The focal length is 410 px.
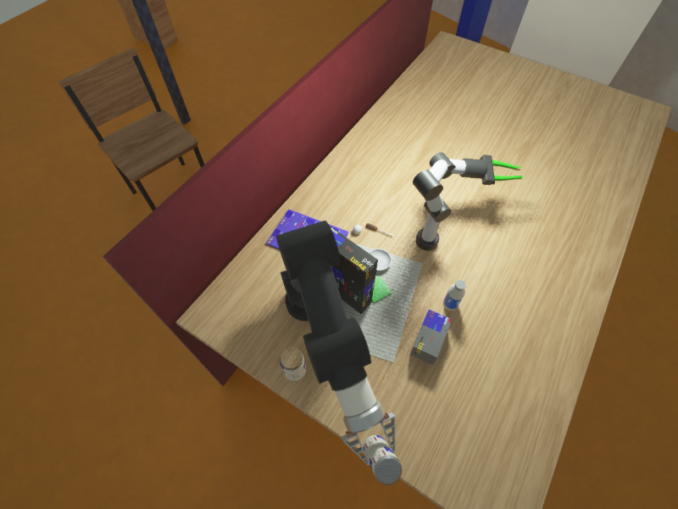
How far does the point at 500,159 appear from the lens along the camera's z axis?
66.11 inches

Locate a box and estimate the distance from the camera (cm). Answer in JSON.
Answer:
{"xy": [430, 337], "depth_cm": 120.5}

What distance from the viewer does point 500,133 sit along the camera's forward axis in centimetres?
176.1

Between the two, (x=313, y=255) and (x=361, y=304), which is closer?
(x=313, y=255)

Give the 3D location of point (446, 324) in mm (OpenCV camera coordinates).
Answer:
(319, 208, 1226)

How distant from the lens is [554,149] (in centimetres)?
171.0

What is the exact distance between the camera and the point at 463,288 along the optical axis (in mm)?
1216

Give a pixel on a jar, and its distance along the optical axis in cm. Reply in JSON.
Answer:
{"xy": [292, 364], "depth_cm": 111.5}

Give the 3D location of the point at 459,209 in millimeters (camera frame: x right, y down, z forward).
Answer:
(453, -170, 1544)

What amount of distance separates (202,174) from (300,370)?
0.63 metres

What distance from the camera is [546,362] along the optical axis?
4.054ft

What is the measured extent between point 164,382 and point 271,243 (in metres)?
1.16

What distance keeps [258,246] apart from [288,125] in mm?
450

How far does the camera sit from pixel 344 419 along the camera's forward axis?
0.83 m

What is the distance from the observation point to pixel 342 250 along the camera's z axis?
3.680ft

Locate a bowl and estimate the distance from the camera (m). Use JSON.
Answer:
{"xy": [382, 258], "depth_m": 1.422}

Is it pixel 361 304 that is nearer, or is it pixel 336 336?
pixel 336 336

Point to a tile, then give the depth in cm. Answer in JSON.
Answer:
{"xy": [380, 290], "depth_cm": 135.3}

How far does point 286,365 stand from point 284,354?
1.25 inches

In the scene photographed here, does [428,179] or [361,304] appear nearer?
[428,179]

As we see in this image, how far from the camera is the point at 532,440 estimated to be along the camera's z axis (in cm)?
112.1
